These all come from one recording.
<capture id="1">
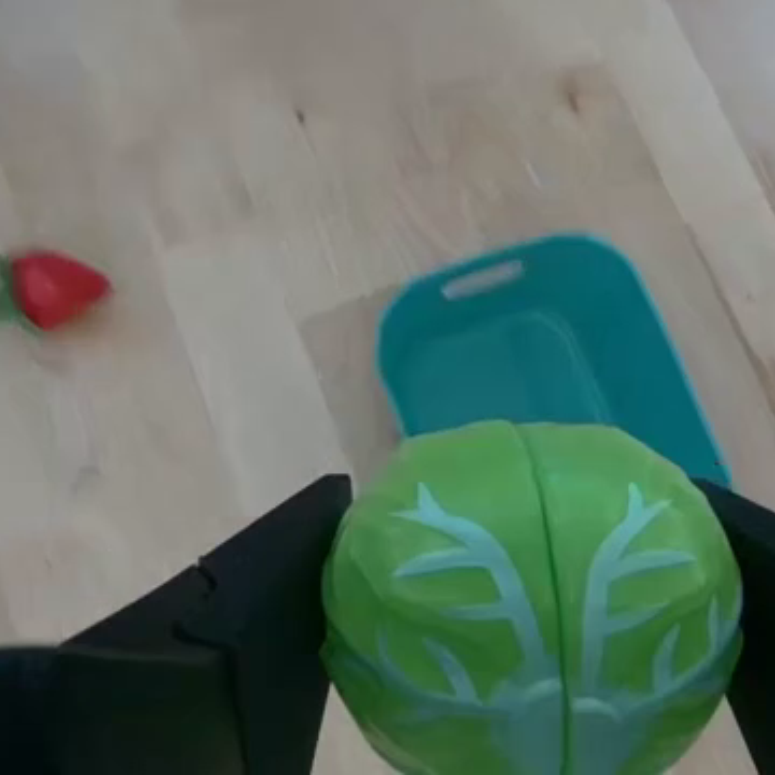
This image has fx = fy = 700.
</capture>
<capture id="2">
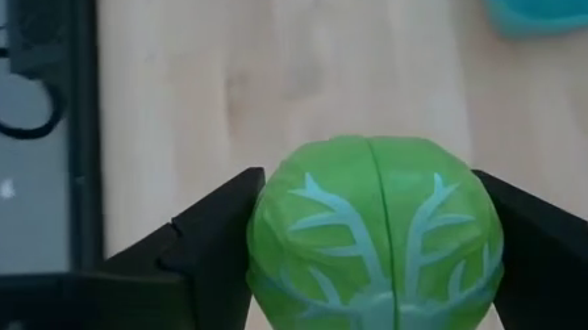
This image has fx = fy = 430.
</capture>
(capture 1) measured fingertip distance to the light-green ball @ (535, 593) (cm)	3.9
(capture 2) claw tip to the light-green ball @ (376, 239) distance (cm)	3.9
